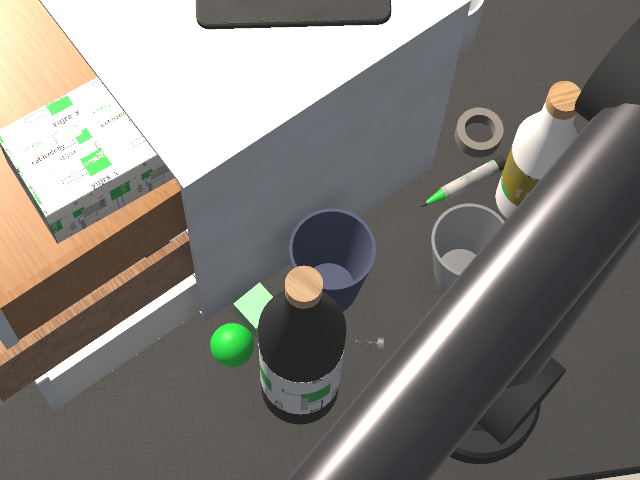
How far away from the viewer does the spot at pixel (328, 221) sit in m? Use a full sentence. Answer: The spot at pixel (328, 221) sits 1.37 meters from the camera.
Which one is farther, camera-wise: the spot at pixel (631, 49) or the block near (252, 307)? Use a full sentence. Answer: Of the spot at pixel (631, 49) and the block near (252, 307), the one farther from the camera is the block near (252, 307).
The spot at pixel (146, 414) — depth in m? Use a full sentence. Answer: The distance from the camera to the spot at pixel (146, 414) comes out to 1.39 meters.
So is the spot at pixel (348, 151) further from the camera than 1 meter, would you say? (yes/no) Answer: Yes.
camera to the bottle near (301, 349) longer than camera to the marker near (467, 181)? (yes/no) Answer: No.
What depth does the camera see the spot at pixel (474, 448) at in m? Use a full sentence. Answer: The range from the camera to the spot at pixel (474, 448) is 1.35 meters.
